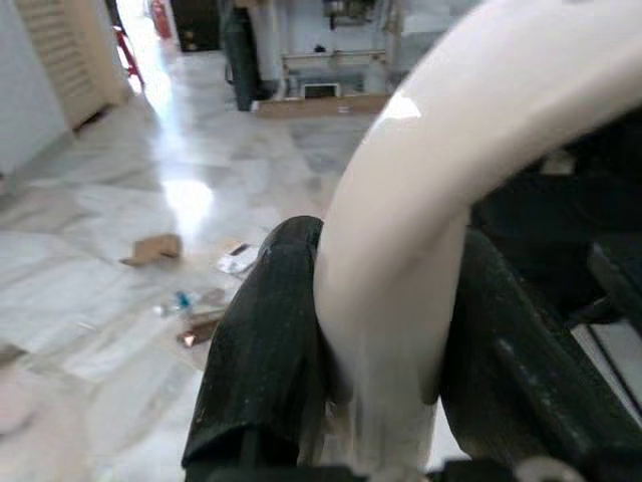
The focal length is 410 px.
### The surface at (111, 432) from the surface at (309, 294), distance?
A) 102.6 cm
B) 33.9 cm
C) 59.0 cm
A

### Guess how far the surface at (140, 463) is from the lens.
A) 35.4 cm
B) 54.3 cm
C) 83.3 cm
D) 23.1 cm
C

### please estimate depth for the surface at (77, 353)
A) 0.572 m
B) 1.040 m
B

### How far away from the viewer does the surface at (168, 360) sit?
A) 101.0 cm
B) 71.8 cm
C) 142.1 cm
A

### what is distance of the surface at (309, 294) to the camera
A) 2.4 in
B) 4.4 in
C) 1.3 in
A

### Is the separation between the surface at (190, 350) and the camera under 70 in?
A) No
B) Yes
B

